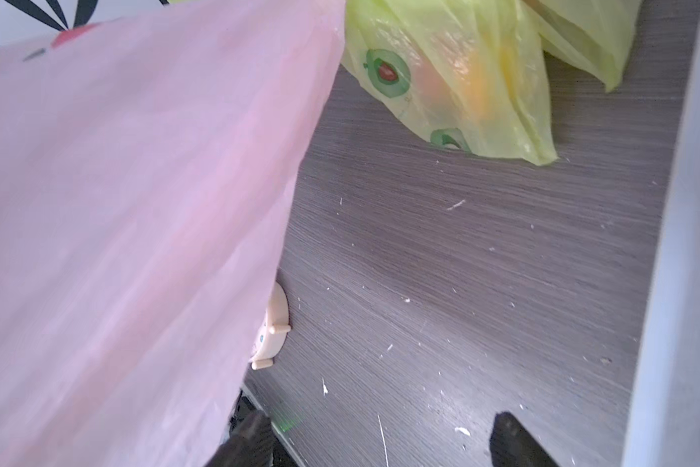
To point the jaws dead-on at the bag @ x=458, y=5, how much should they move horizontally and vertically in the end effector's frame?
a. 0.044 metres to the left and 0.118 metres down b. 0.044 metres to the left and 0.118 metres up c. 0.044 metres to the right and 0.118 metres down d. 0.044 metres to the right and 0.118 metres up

d. 0.044 metres to the right and 0.118 metres up

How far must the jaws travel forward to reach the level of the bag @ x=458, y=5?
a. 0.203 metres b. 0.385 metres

a. 0.203 metres

